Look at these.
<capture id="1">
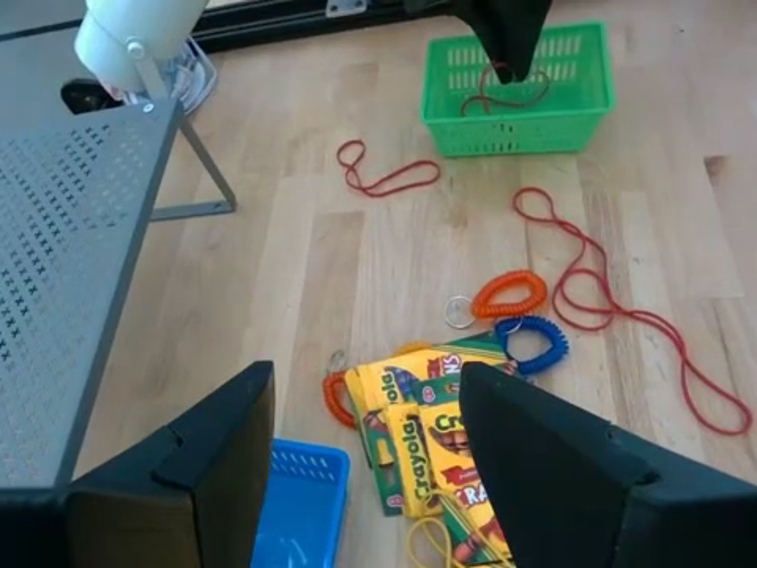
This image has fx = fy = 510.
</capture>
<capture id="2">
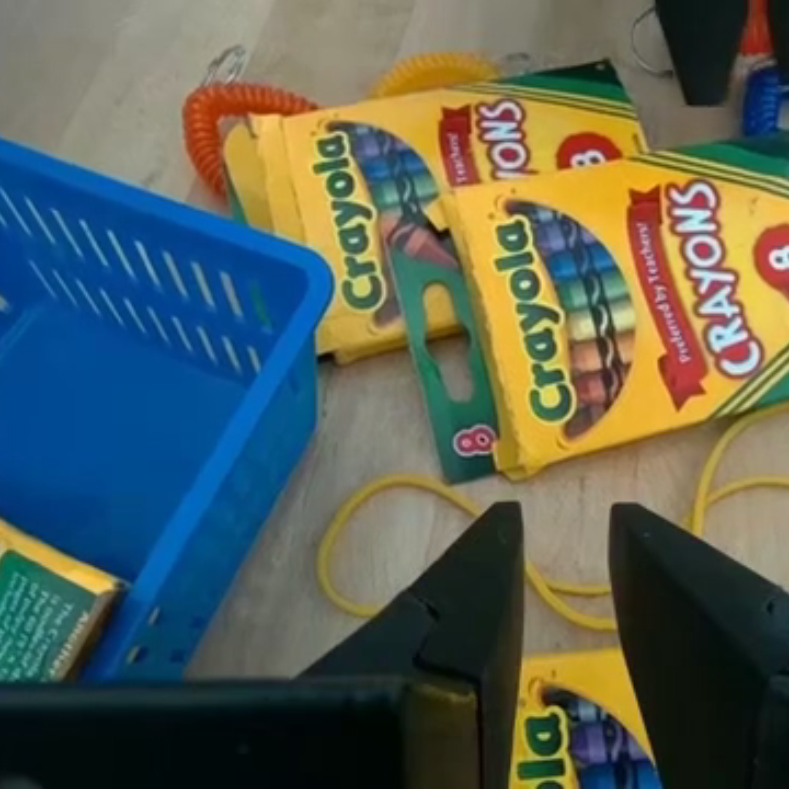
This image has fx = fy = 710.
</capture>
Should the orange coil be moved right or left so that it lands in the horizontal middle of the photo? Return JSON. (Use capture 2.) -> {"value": "right"}
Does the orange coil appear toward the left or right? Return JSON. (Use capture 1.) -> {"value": "right"}
